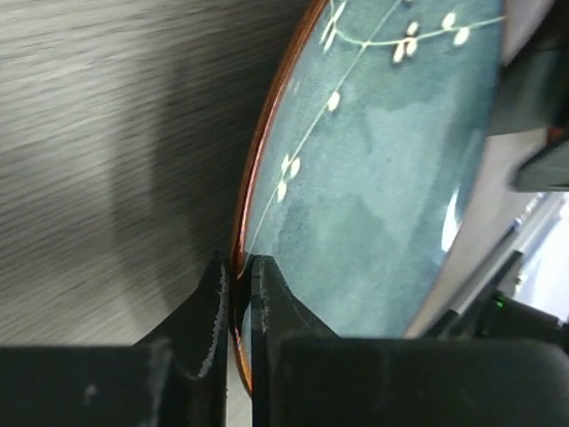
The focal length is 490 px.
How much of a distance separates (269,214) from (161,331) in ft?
0.276

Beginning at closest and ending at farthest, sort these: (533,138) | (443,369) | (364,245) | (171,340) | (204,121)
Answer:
(443,369)
(171,340)
(204,121)
(364,245)
(533,138)

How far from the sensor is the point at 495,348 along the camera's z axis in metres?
0.036

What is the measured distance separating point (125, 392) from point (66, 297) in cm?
10.9

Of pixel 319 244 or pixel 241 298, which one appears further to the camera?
pixel 319 244

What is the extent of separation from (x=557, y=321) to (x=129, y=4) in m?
0.480

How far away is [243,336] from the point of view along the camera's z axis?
0.452 ft

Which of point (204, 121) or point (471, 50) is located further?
point (471, 50)

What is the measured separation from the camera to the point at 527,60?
0.278m

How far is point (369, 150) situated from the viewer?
21.4 cm

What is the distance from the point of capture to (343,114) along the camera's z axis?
19.0 centimetres

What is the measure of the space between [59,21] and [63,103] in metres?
0.018

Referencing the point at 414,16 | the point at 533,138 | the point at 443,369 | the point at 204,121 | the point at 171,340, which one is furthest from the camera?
the point at 533,138

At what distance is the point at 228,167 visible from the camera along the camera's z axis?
16.3cm

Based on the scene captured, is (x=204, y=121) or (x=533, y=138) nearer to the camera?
(x=204, y=121)

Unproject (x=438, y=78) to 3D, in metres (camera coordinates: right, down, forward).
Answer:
(0.073, -0.064, 0.233)

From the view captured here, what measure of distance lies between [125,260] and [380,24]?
0.126m

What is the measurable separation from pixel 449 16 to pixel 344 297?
13.5 centimetres

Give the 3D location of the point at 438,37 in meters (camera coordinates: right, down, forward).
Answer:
(0.068, -0.078, 0.216)

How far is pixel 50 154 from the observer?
113 millimetres

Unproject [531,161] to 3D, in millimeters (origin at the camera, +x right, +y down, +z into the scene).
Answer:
(119, -25, 241)

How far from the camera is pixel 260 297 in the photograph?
0.346ft

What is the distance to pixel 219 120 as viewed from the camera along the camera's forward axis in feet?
0.502
